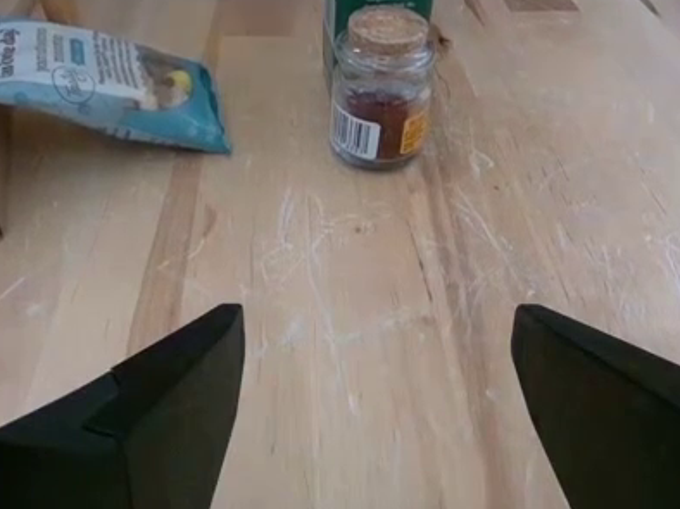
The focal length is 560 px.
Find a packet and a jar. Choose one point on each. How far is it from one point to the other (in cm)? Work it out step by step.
Packet: pixel (62, 71), depth ~ 21.5 cm
Jar: pixel (385, 49), depth ~ 20.7 cm
Offset across the image ~ 12.4 cm
Depth offset = 21.5 - 20.7 = 0.8 cm
Total distance = sqrt(offset across the image**2 + depth offset**2) = sqrt(12.4**2 + 0.8**2) = 12.4 cm
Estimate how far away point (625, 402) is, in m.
0.07
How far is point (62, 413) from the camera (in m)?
0.06
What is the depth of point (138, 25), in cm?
33.7
